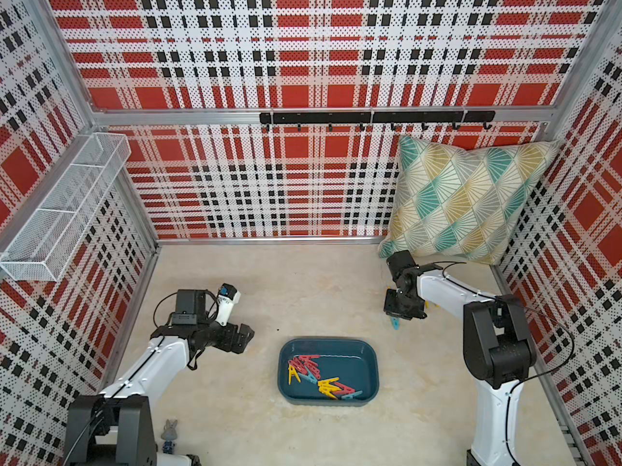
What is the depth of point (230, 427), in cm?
84.5
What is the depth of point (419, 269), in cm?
77.8
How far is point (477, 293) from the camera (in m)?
0.625
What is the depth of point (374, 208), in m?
1.211
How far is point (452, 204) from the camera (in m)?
0.966
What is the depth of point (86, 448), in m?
0.428
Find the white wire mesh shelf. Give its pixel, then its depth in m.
(45, 245), 0.705 m
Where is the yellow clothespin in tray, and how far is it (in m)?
(326, 386), 0.897 m
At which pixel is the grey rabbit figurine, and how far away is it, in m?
(169, 433), 0.814 m
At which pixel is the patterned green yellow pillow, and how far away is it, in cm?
(454, 203), 96.4 cm
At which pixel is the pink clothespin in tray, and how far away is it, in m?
(303, 363), 0.934 m
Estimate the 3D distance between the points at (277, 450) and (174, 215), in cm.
82.4
